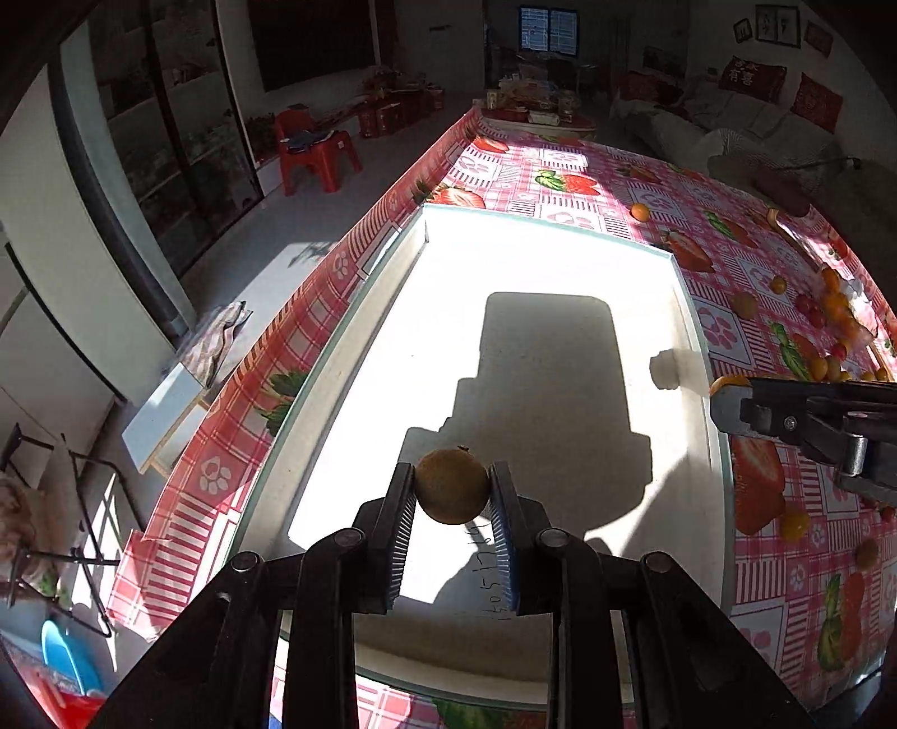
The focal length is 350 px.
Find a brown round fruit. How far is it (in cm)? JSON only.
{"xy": [451, 485], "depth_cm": 10.8}
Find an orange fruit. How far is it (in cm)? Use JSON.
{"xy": [727, 381], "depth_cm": 11.5}
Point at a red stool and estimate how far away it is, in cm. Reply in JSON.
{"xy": [317, 151], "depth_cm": 147.9}
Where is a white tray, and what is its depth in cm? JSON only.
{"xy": [688, 316], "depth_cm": 18.8}
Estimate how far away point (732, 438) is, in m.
0.165
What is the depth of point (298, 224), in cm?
144.8
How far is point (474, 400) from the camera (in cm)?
18.4
